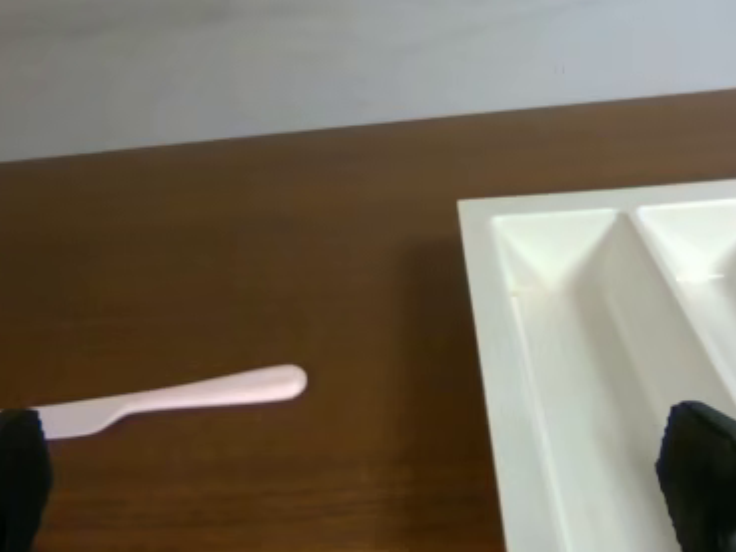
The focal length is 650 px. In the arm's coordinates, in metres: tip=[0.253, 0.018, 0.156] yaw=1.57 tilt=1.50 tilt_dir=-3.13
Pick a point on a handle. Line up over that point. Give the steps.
Handle: pixel (266, 385)
Where the gripper would land: below the image
Error right in the image ~ -0.066 m
Error up in the image ~ 0.177 m
Image right, in the arm's axes = (cos(yaw), sin(yaw)) = (cos(1.57), sin(1.57)) = (0.001, 1.000)
Image up, in the arm's axes = (-sin(yaw), cos(yaw)) = (-1.000, 0.001)
Move = error right * image right + error up * image up = -0.066 * (0.001, 1.000) + 0.177 * (-1.000, 0.001) = (-0.177, -0.066) m
Target = tip + move = (0.253, 0.018) + (-0.177, -0.066) = (0.076, -0.048) m
Length of the move = sqrt((-0.177)**2 + (-0.066)**2) = 0.189 m
Lined up to begin with (within 0.02 m)? 0.189 >= 0.02, so no
